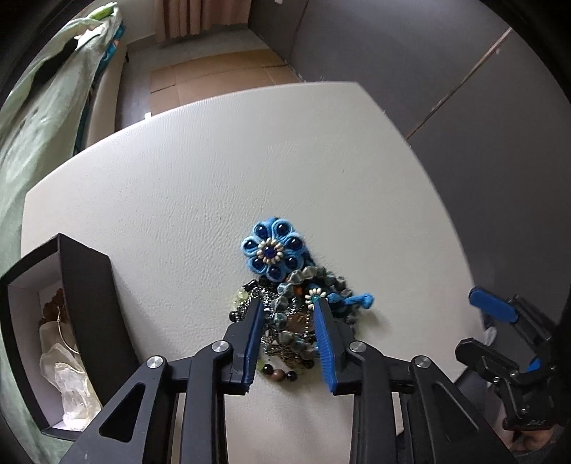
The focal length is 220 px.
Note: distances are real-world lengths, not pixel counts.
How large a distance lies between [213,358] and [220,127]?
0.171 metres

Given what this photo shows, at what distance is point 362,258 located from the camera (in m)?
0.156

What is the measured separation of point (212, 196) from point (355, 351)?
13.0 centimetres

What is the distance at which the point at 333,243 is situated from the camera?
0.506 ft

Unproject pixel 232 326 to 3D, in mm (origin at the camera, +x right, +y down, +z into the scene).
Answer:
(-24, 34, 91)

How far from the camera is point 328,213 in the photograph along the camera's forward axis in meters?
0.159

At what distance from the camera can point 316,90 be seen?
19.1 centimetres

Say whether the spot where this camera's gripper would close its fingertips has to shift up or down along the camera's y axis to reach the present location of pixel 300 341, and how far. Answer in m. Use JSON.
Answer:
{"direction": "down", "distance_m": 0.021}

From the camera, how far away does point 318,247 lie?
0.151m

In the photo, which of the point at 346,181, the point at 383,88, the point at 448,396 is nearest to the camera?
the point at 448,396

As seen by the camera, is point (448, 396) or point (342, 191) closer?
point (448, 396)

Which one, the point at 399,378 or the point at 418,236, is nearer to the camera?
the point at 399,378

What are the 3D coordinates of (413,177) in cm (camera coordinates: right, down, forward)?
(12.6, -7.0, 18.5)

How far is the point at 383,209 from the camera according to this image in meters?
0.169

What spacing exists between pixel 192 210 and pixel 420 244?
0.616ft

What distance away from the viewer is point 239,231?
0.471 ft

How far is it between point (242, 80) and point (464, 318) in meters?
1.069

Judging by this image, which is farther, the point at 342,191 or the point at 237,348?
the point at 342,191

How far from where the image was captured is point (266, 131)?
166mm

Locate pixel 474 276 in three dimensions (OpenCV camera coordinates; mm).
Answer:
(535, 81, 455)

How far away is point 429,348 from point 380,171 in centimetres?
16.5

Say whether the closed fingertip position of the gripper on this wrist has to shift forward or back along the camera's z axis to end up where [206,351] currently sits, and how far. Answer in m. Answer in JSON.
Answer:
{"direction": "back", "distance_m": 0.060}

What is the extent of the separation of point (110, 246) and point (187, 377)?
4.70 inches

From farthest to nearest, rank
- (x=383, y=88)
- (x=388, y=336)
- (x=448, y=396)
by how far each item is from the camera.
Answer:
(x=383, y=88) > (x=388, y=336) > (x=448, y=396)

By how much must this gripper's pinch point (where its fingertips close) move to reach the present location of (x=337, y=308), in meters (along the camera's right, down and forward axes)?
(0.033, 0.004, 0.006)

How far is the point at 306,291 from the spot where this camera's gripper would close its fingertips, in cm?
1.5

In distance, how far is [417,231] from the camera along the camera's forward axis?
0.171 meters
